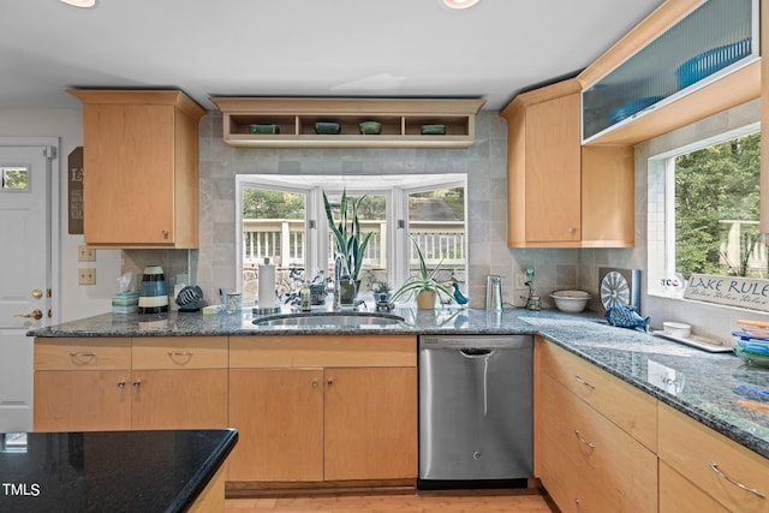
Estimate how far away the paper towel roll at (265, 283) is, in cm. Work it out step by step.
Edges: (266, 263), (266, 308)
Real size ≈ 29.0 cm
Apparent size = 308 - 263 = 45 px
Focal length ≈ 410 px
Depth = focal length * real size / apparent size = 410 * 29.0 / 45 = 264.2 cm
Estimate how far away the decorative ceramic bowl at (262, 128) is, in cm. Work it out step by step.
Edges: (249, 129), (279, 129)
Real size ≈ 19.3 cm
Apparent size = 279 - 249 = 30 px
Depth = focal length * real size / apparent size = 410 * 19.3 / 30 = 263.8 cm
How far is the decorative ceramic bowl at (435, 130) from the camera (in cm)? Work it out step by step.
Edges: (421, 129), (446, 129)
Real size ≈ 16.1 cm
Apparent size = 446 - 421 = 25 px
Depth = focal length * real size / apparent size = 410 * 16.1 / 25 = 264.0 cm
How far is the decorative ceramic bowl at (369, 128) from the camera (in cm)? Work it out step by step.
Edges: (358, 127), (381, 127)
Real size ≈ 14.8 cm
Apparent size = 381 - 358 = 23 px
Depth = focal length * real size / apparent size = 410 * 14.8 / 23 = 263.8 cm
